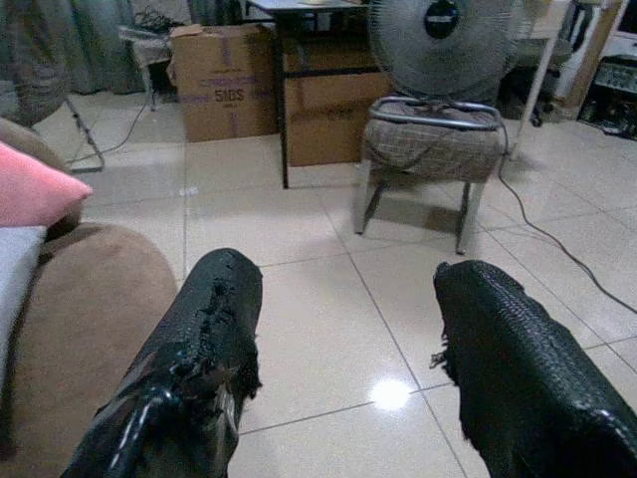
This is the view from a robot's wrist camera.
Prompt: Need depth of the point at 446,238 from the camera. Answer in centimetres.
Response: 143.1 centimetres.

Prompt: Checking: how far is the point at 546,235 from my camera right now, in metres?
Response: 1.443 metres.

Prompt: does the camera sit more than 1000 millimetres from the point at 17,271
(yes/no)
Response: No.

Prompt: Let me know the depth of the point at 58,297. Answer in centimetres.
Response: 66.9 centimetres.

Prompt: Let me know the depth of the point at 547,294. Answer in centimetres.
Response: 121.1 centimetres.

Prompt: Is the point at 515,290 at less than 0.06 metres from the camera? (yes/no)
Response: No.

